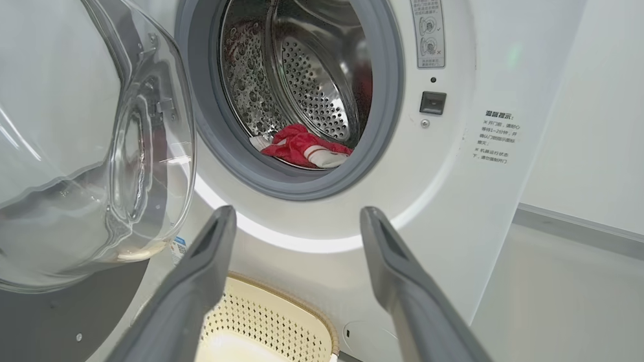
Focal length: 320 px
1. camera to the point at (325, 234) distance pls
0.451 meters
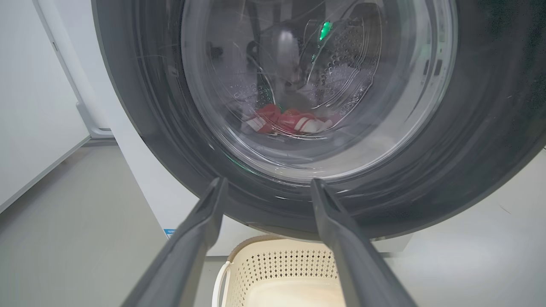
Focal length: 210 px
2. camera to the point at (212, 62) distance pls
0.289 meters
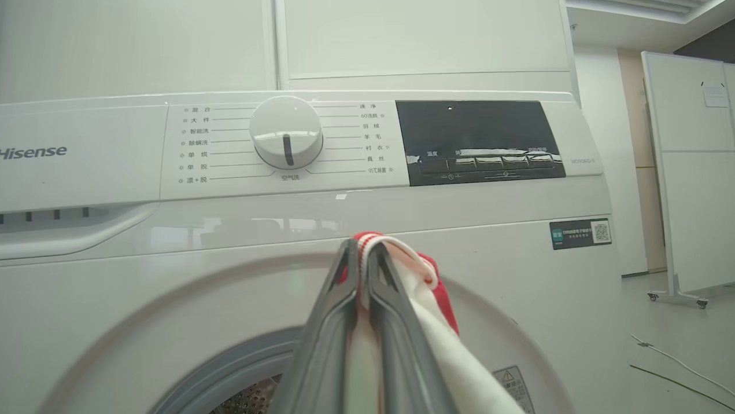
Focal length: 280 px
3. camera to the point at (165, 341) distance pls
0.196 meters
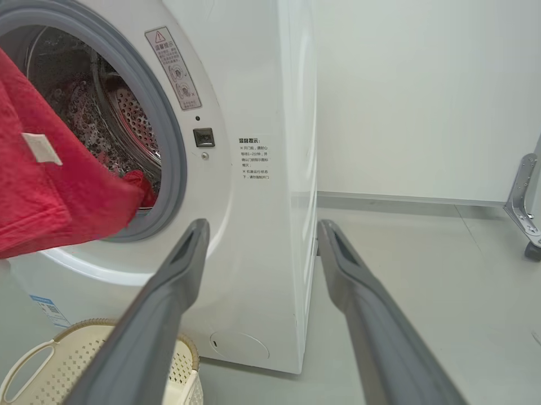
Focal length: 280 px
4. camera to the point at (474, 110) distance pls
0.726 meters
